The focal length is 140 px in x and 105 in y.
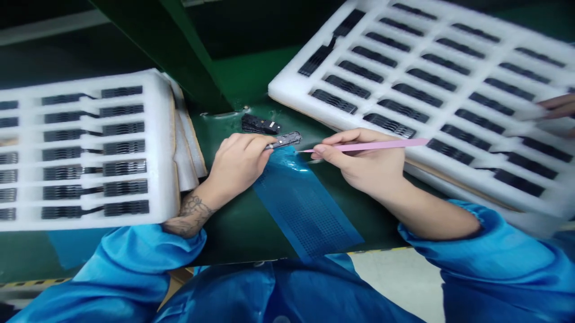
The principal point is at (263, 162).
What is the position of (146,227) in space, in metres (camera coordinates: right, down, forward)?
(-0.146, 0.108, 0.176)

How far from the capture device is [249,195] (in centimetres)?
25.3

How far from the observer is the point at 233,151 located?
19.1 cm

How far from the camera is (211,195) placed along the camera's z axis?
197 mm

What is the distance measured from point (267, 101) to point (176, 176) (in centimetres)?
22.6

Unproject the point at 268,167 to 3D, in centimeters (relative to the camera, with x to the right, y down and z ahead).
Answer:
(1.0, 1.3, 25.5)

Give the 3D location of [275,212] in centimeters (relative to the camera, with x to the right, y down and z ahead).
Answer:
(2.2, 11.6, 24.6)

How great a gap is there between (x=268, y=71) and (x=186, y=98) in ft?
0.548

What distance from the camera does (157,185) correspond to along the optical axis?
0.170 meters

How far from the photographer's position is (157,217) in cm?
16.8

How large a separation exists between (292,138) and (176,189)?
0.666 ft

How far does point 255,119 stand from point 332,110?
11.9 cm

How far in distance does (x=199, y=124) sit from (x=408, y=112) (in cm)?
32.9

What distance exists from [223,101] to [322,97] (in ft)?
0.558

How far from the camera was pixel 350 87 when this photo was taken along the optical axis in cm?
20.1

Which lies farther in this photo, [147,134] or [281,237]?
[281,237]

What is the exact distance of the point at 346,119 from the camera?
19.4cm

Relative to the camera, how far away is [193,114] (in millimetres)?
268

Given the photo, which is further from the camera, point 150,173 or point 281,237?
point 281,237

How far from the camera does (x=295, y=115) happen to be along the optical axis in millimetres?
256
